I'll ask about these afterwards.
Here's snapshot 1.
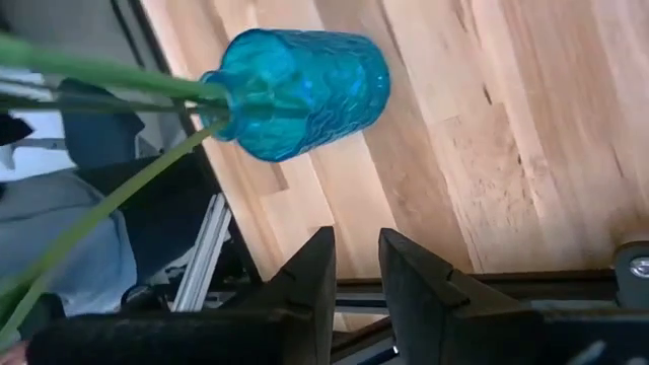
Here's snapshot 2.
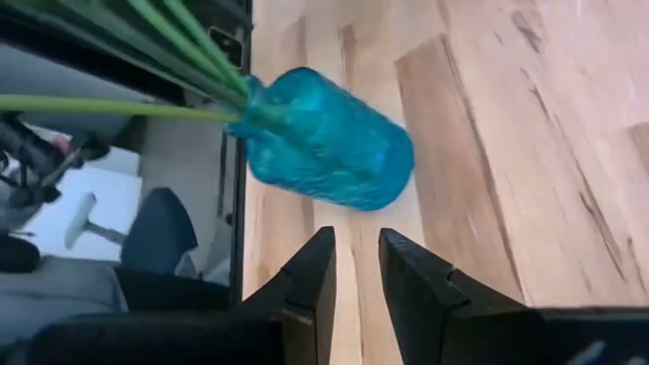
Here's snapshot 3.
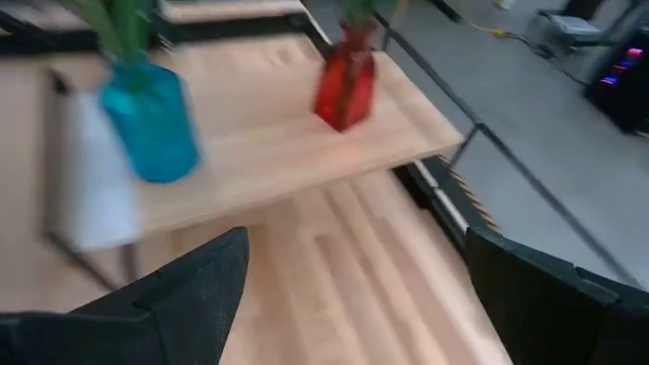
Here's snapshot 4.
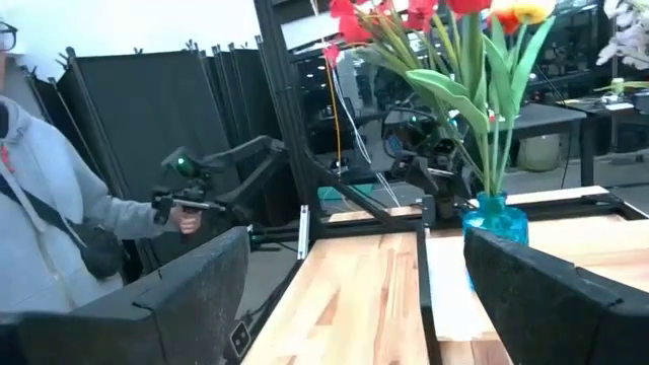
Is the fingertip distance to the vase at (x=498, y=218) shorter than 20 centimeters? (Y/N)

N

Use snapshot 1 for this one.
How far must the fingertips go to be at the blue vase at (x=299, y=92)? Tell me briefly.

7.4 centimeters away.

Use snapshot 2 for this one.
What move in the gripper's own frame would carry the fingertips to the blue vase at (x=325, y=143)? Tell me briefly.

1.4 centimeters to the left, 1.7 centimeters up and 6.3 centimeters forward in the gripper frame.

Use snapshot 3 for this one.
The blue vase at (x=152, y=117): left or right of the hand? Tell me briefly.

Left for the blue vase at (x=152, y=117).

